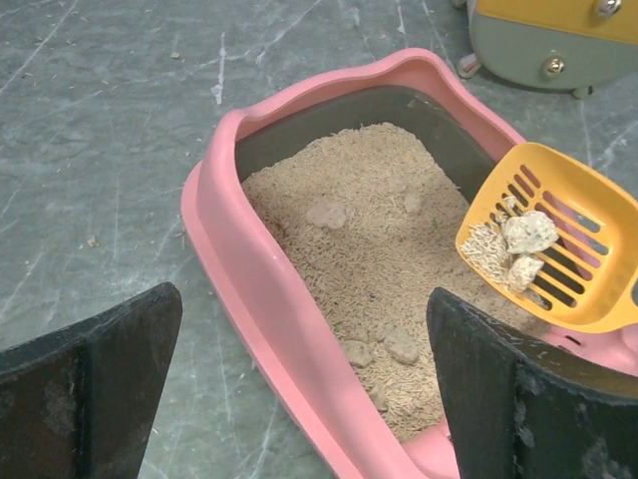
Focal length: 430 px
how far do I still have to push forward to be even with the litter box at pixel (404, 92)
A: 289 mm B: 177 mm C: 108 mm
=> A
Forward distance along the tool axis, fingertips to the orange slotted scoop?
A: 32 mm B: 137 mm C: 84 mm D: 52 mm
=> C
Side offset from my fingertips to the orange slotted scoop?
A: right: 192 mm B: left: 192 mm
=> A
Tell me the sideways distance I'd have to cover to line up with the litter box.
A: right: 84 mm B: left: 84 mm
=> A
